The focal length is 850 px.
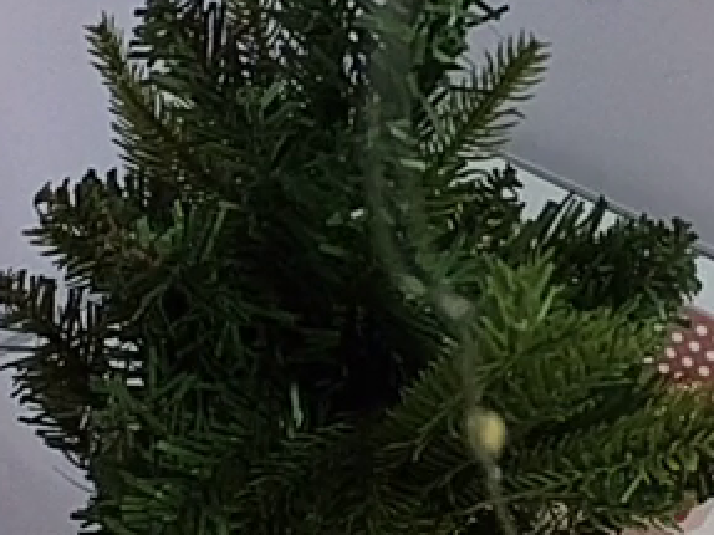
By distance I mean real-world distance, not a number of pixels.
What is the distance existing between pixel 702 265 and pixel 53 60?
23.84 inches

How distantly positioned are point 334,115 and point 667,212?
731 mm

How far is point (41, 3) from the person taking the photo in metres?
0.53

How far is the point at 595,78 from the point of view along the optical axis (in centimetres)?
82.9

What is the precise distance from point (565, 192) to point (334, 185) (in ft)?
2.33

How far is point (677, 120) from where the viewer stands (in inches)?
31.24

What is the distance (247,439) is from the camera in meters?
0.20

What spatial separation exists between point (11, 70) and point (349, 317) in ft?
1.40

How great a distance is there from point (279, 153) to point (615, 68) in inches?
27.33

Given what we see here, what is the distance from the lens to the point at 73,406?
0.730ft

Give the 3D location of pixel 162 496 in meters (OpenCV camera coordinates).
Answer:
(-0.047, 0.054, 0.196)

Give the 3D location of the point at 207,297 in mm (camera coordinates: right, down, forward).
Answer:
(-36, 7, 204)

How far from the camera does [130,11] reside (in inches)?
23.27

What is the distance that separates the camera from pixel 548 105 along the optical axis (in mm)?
879

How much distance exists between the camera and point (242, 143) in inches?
7.92

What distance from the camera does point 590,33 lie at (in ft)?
2.65

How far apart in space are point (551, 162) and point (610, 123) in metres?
0.09

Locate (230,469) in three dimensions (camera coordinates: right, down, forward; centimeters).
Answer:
(-3.1, 4.8, 19.9)
